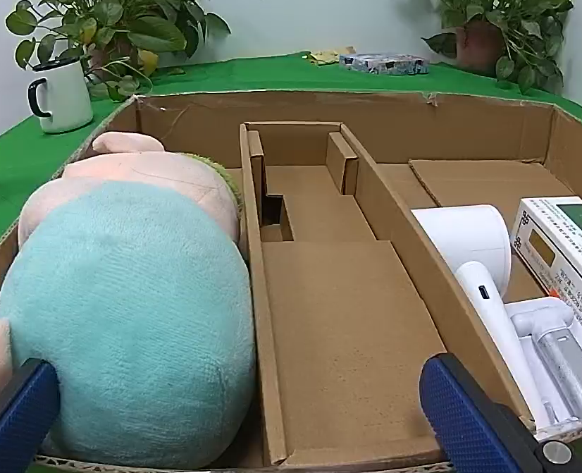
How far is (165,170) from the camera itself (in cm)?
20.2

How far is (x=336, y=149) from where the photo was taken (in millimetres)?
315

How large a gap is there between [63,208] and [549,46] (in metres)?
1.059

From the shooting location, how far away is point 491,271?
21.3 centimetres

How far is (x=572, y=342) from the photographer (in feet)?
0.639

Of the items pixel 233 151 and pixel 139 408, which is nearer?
pixel 139 408

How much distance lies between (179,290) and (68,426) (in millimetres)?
53

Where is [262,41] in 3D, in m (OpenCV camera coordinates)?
(-0.067, -0.530, 1.098)

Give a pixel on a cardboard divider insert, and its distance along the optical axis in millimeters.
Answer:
(323, 309), 185 millimeters

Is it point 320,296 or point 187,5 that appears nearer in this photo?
point 320,296

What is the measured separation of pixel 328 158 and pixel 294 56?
0.855 metres

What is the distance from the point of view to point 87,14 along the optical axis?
2.637 feet

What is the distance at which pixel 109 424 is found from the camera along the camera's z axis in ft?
0.342

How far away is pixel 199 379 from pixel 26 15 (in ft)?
3.011

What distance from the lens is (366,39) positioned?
1112 mm

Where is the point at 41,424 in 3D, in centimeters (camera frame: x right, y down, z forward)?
(-6.2, 4.8, 8.9)

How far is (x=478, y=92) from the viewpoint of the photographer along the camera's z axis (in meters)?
0.806

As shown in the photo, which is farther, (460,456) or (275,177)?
(275,177)
